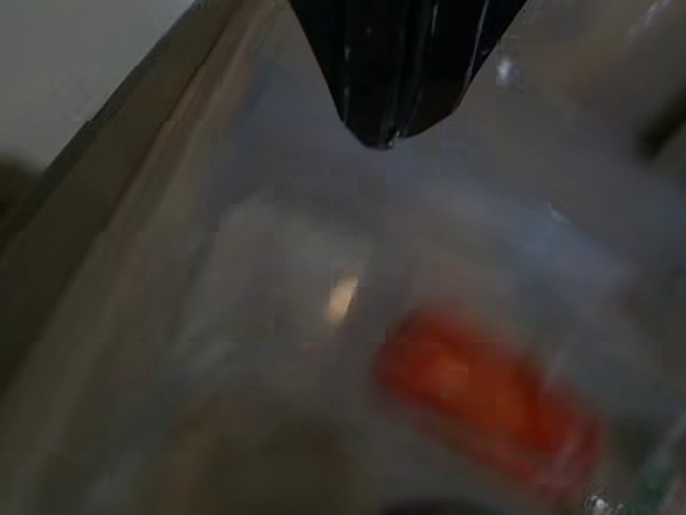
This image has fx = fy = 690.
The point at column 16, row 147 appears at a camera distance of 84.0 centimetres.
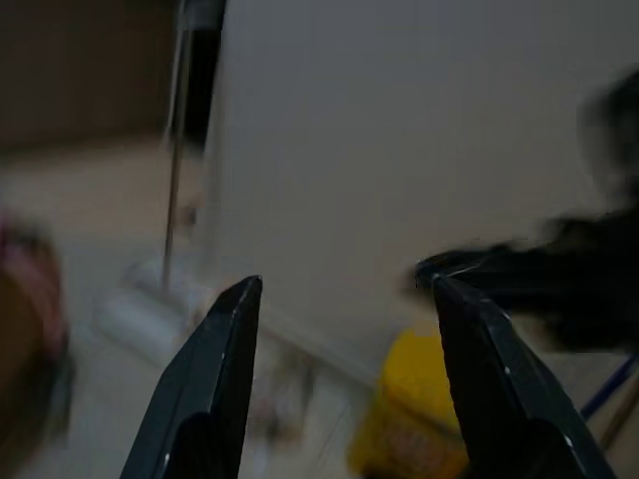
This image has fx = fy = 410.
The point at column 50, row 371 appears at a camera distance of 76.4 centimetres.
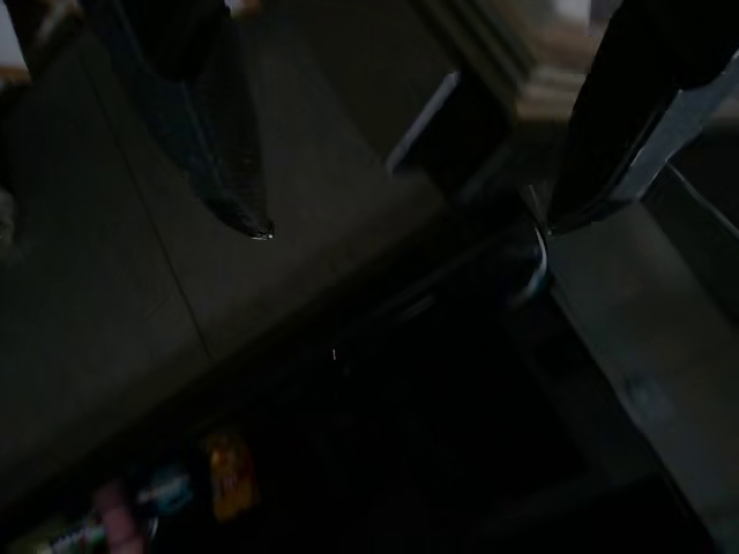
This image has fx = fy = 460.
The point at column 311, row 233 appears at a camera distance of 59.1 centimetres.
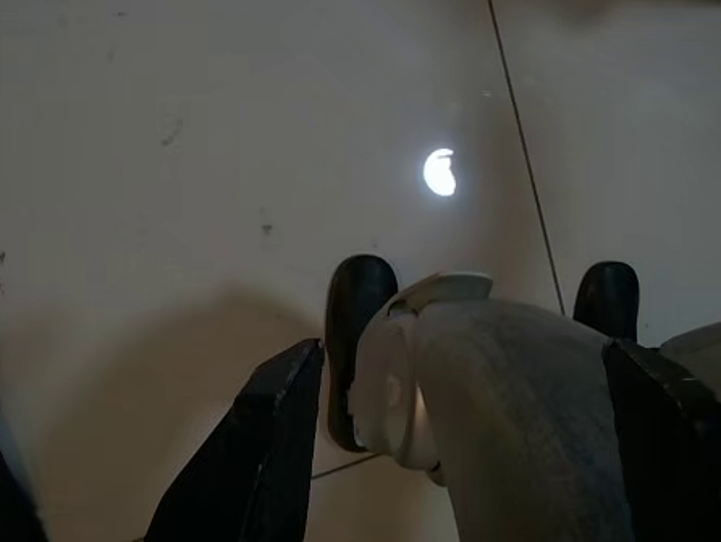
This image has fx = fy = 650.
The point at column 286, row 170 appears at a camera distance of 62.9 centimetres.
